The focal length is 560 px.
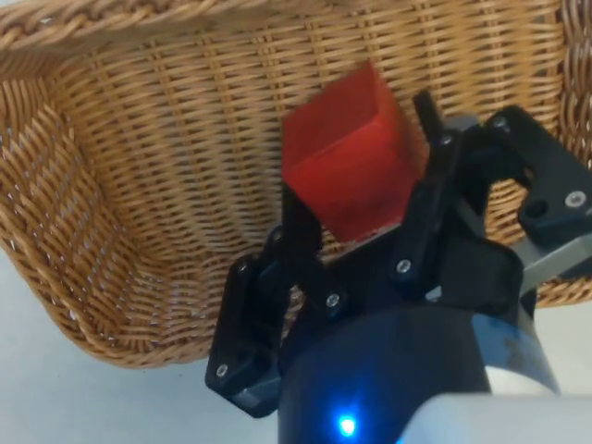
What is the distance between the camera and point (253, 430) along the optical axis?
46.9 centimetres

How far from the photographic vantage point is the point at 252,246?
328mm

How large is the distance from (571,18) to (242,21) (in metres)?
0.14

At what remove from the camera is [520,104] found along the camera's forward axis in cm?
27.8

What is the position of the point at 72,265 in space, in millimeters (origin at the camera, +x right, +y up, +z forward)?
(-113, -17, 285)

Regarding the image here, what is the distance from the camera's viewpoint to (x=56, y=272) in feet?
0.90

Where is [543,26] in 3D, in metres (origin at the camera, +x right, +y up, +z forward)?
(0.110, 0.092, 0.254)

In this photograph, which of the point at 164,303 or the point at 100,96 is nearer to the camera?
the point at 100,96

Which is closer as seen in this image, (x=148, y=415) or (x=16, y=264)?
(x=16, y=264)

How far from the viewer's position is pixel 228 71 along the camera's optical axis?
0.26 m

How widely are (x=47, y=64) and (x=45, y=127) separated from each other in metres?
0.03

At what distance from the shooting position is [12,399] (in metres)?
0.44

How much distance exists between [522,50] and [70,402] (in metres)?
0.40

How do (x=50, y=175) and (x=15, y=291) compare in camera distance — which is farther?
(x=15, y=291)

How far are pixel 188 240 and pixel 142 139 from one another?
6.7 cm

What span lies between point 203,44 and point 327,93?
0.06 meters

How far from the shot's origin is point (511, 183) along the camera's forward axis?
310 mm

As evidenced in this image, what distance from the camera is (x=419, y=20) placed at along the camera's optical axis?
0.830 feet

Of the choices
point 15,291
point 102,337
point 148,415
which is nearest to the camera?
point 102,337

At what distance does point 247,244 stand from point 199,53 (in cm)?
11.4

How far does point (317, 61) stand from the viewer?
0.26 m

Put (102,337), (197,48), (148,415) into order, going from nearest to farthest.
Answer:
(197,48) → (102,337) → (148,415)

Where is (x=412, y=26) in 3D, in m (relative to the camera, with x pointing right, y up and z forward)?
(0.051, 0.092, 0.253)
